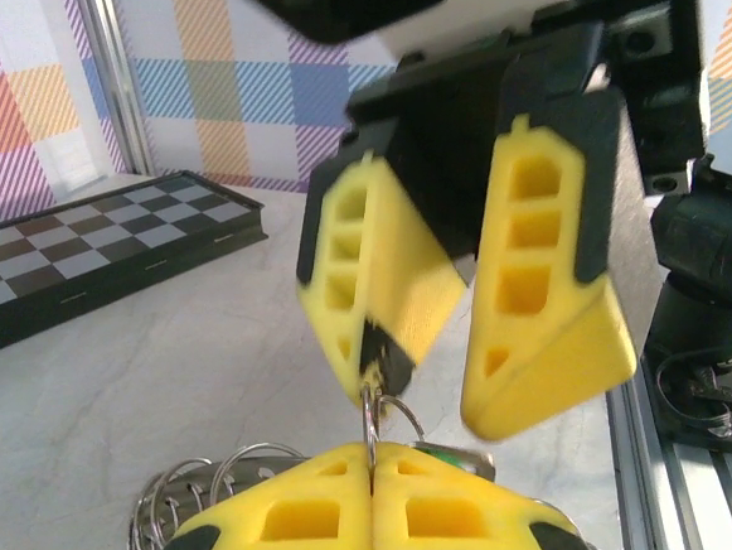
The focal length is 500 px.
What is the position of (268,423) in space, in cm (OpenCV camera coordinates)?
(-6.8, 10.4, 34.6)

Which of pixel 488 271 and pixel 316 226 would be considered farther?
pixel 316 226

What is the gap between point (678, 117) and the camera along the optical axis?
0.117 m

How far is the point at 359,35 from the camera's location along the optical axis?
0.126 m

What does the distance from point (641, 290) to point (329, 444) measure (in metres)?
0.268

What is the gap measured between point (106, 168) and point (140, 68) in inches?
6.57

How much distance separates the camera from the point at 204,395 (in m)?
0.370

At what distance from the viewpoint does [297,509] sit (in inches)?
2.82

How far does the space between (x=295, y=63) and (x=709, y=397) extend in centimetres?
62.8

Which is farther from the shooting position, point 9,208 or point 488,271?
point 9,208

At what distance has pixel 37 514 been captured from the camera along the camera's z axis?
288 millimetres

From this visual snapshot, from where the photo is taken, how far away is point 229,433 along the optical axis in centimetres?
33.8

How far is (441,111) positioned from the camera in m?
0.132

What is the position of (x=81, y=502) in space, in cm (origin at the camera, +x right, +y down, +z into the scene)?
(-17.2, 13.7, 29.4)

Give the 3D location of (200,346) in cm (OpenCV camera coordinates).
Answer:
(-14.0, 6.1, 41.9)

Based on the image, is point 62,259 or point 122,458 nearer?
point 122,458

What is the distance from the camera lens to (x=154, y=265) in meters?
0.492

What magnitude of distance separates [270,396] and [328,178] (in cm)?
26.6

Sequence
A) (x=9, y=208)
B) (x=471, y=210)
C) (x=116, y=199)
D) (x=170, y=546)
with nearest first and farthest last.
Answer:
(x=170, y=546) < (x=471, y=210) < (x=116, y=199) < (x=9, y=208)

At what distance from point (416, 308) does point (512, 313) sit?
43 millimetres

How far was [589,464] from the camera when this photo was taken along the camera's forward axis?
1.022 ft

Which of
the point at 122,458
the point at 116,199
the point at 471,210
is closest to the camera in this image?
the point at 471,210

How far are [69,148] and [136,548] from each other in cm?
65.6
